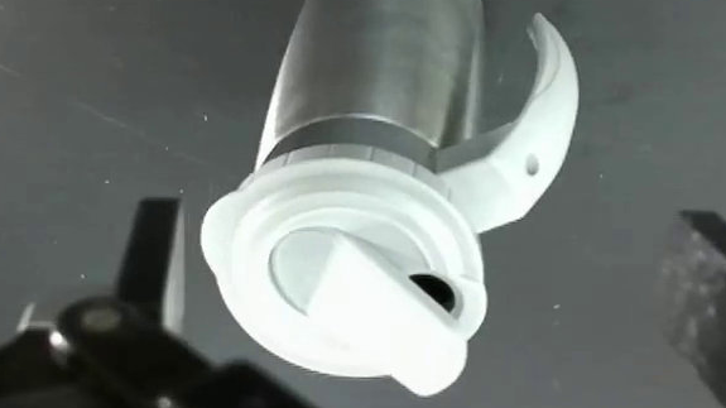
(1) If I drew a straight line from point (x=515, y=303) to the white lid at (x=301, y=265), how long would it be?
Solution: I'd say 32.6 centimeters.
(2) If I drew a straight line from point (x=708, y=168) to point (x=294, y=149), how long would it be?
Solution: I'd say 31.9 centimeters.
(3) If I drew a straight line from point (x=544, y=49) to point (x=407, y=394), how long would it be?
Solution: I'd say 36.0 centimeters.
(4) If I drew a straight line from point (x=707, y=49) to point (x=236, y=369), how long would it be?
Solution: I'd say 45.3 centimeters.
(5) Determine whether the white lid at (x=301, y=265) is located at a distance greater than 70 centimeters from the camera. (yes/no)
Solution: No
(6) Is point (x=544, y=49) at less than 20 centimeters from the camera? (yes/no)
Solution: No
